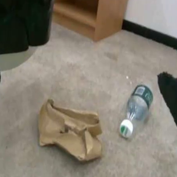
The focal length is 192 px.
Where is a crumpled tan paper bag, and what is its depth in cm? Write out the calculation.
Position in the image: (69, 129)
Edges: (38, 121), (101, 141)
Span in pixels = sqrt((101 - 38)^2 + (141 - 121)^2) = 66 px
True span ≈ 15.8 cm
Distance = focal length * true span / span in pixels = 192 * 15.8 / 66 = 46.0 cm
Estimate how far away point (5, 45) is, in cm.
26.4
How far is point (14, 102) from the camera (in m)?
0.565
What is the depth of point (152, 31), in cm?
110.4
